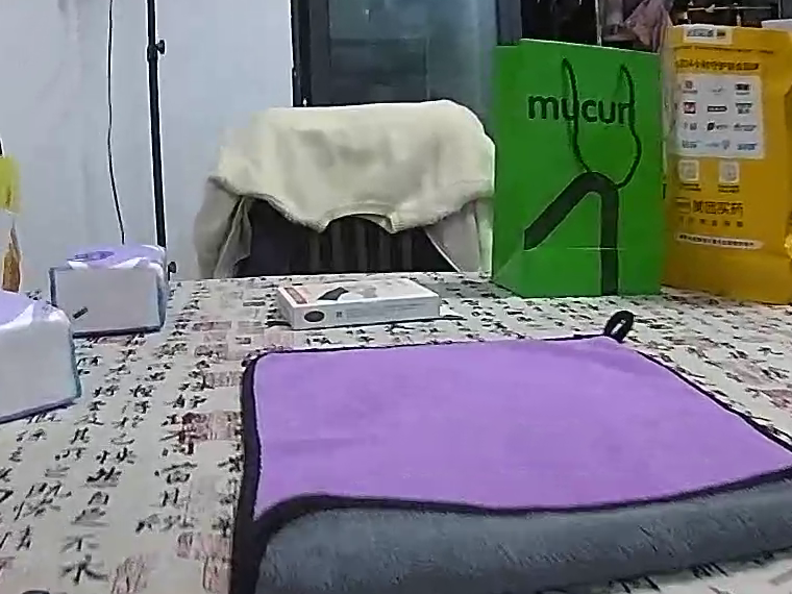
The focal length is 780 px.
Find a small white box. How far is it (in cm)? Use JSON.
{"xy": [371, 296], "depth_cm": 67.0}
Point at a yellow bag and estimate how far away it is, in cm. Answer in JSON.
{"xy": [742, 183], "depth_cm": 72.5}
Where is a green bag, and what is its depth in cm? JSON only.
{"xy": [574, 113], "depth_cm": 72.3}
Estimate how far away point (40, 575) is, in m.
0.282
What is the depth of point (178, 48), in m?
1.903
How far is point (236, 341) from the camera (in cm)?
62.9
